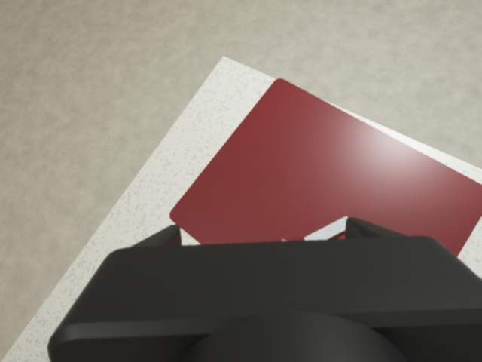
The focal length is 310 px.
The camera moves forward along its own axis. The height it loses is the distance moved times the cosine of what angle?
about 20 degrees

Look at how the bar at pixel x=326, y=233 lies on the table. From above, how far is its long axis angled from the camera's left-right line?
about 26 degrees

